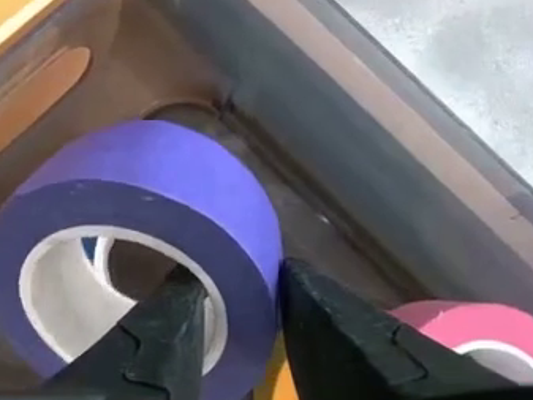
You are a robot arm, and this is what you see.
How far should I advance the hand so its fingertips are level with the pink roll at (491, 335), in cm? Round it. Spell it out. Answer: one centimetre
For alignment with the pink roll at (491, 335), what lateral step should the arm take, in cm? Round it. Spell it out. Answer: right six centimetres
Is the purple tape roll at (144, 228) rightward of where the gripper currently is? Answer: no
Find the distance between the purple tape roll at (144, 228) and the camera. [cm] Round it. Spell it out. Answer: nine centimetres
